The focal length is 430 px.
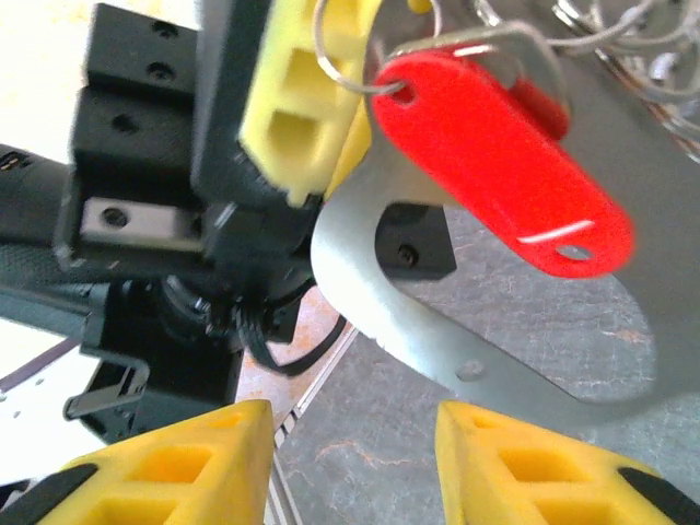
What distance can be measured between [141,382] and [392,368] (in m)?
0.438

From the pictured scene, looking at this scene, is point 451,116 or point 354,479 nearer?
point 451,116

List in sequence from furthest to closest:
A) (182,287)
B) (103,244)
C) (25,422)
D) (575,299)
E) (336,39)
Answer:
1. (575,299)
2. (25,422)
3. (182,287)
4. (103,244)
5. (336,39)

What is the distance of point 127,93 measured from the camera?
4.20 inches

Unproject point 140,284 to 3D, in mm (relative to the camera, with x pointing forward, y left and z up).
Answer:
(192, 96, -12)

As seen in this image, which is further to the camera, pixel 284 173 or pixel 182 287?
pixel 182 287

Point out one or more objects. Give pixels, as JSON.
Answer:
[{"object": "thin wire ring", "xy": [345, 66]}, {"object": "red-headed key", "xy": [498, 164]}]

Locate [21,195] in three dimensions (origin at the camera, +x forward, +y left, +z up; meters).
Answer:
(0.152, 0.120, 0.023)

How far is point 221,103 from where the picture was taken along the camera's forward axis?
0.070m

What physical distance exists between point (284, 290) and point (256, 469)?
69 mm

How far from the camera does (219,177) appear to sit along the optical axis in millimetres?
80

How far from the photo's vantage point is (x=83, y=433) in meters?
0.214

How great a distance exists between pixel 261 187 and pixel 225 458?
48 millimetres

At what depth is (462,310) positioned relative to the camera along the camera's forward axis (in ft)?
1.831

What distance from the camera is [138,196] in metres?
0.105

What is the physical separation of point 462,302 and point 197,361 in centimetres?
42.4

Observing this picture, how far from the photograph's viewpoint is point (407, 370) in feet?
1.876

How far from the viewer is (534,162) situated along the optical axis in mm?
67
